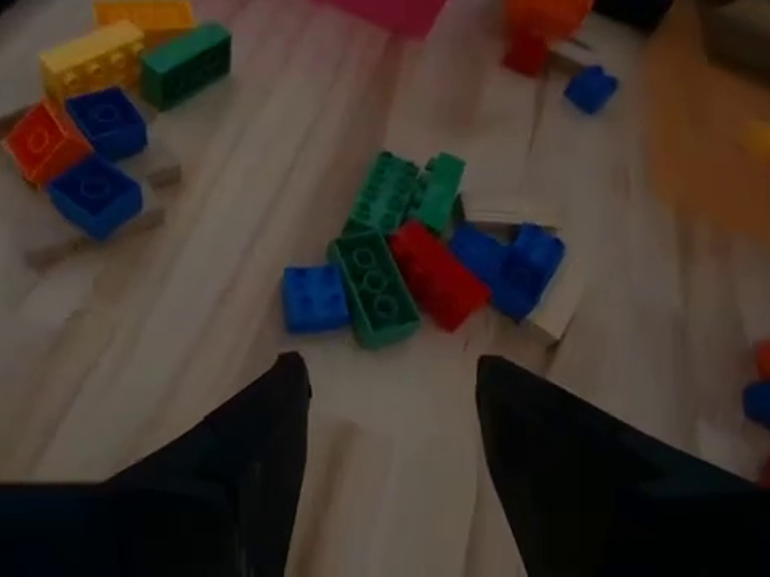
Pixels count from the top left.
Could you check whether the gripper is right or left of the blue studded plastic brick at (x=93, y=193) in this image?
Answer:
right
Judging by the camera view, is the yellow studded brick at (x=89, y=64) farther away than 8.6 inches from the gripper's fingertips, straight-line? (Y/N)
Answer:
Y.
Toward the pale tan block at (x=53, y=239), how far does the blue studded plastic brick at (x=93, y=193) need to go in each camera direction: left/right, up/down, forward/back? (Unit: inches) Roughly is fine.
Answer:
1 to the left / 1 down / 0 forward
